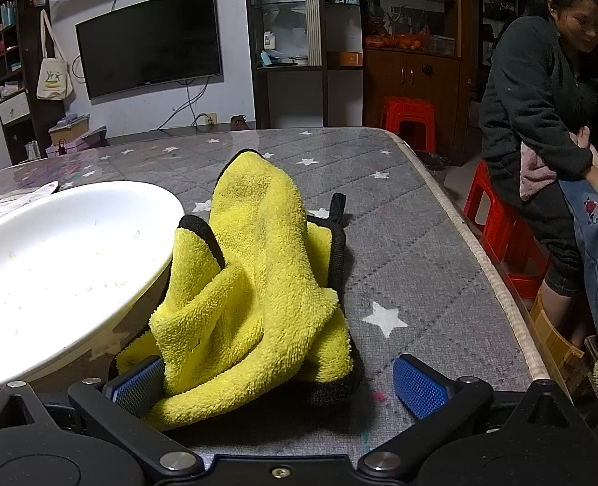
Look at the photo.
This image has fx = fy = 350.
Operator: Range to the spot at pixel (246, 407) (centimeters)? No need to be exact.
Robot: 13 centimeters
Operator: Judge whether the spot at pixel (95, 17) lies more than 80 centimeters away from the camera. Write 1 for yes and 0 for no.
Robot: 1
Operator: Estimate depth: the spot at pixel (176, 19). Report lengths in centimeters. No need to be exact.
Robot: 182 centimeters
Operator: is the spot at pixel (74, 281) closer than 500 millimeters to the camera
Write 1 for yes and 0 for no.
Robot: 1
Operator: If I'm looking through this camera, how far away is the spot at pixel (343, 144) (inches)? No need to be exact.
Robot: 18 inches
